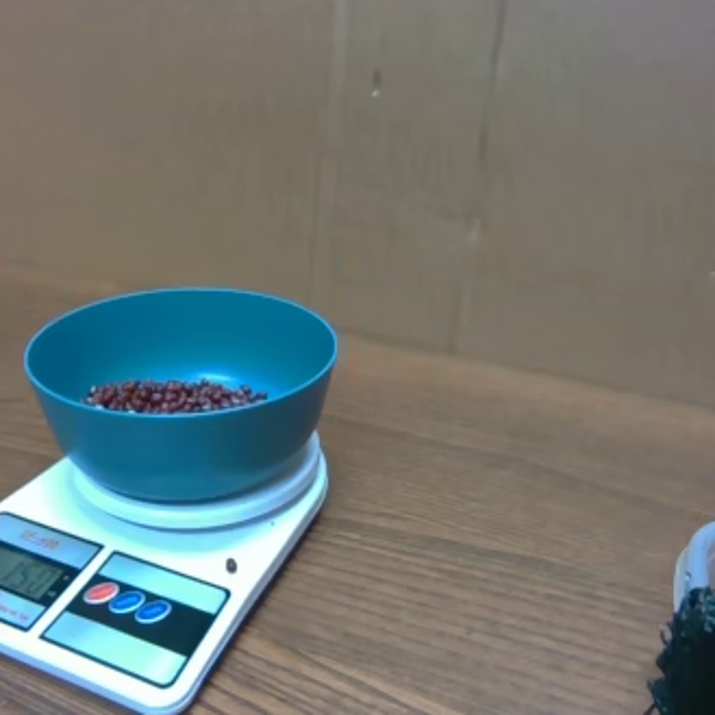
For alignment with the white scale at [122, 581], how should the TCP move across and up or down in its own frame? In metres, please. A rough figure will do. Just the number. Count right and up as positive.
[-0.10, -0.16]
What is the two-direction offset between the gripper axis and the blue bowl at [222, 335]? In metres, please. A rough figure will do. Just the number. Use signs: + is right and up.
[-0.07, -0.10]
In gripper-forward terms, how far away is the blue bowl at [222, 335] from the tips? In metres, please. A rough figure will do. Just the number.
0.36
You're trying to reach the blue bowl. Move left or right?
left
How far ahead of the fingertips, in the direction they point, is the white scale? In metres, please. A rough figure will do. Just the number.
0.19
